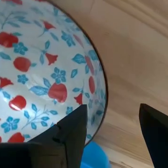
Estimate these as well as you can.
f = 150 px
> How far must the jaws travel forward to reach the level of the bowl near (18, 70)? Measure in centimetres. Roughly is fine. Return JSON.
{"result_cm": 4}
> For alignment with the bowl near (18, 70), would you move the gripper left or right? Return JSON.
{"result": "left"}
